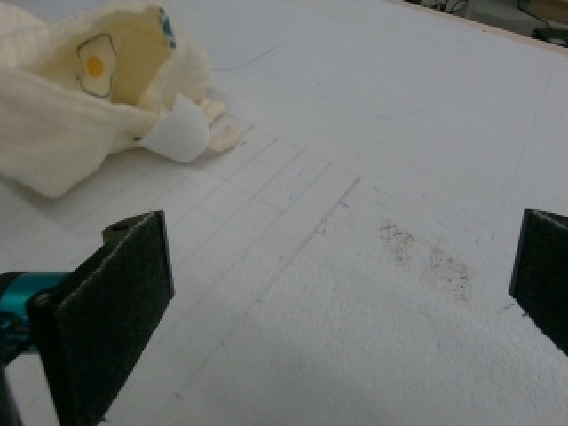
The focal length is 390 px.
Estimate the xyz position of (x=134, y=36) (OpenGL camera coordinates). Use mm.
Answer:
(-73, 86, -191)

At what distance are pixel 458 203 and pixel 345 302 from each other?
0.092 metres

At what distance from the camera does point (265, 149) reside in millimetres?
233

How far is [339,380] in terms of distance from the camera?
0.473ft

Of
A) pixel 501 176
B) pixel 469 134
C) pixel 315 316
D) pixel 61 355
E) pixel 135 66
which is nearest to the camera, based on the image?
pixel 61 355

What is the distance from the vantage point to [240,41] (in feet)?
1.066

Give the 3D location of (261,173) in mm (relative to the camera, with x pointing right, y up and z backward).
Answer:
(-12, 23, -220)

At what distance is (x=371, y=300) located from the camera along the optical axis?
0.167 meters

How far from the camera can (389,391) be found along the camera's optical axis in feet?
0.466

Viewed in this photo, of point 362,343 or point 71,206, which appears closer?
point 362,343

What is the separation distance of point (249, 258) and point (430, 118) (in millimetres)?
167

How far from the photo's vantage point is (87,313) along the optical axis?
64 millimetres

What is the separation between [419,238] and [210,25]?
27.0 cm

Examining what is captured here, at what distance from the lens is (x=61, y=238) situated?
0.185 metres

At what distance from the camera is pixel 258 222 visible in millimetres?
195

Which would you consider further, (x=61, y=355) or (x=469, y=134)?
(x=469, y=134)

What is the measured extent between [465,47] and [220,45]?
0.216 m
